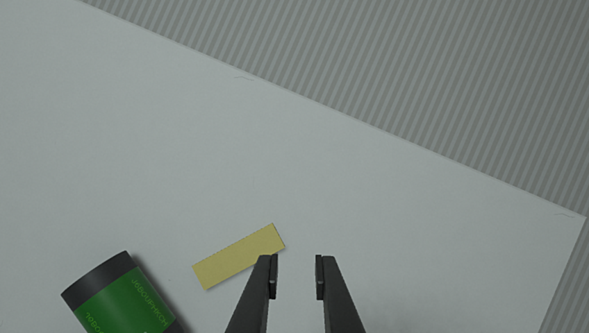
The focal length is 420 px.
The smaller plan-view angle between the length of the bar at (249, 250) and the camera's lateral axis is 28 deg.
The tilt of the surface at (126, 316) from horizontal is 27 deg.
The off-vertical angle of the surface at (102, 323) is 84 deg.
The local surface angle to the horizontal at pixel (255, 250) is 0 deg.
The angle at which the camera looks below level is 89 deg.
